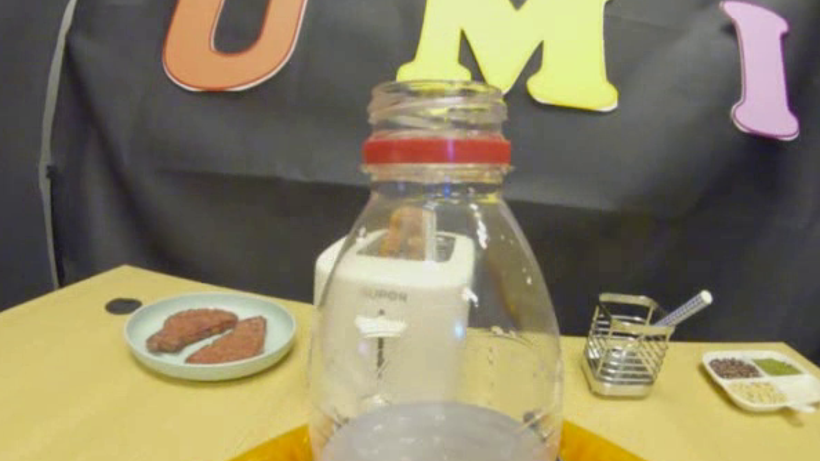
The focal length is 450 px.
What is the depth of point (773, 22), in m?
0.562
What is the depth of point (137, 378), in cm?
36.5
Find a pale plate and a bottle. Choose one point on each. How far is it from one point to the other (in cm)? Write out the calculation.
Pale plate: at (247, 305), depth ≈ 53.6 cm
Bottle: at (438, 360), depth ≈ 8.6 cm
Offset in the image plane ≈ 24.7 cm
Depth offset = 53.6 − 8.6 = 45.0 cm
Straight-line distance = √(offset in the image plane² + depth offset²) = √(24.7² + 45.0²) = 51.3 cm
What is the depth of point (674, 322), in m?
0.389
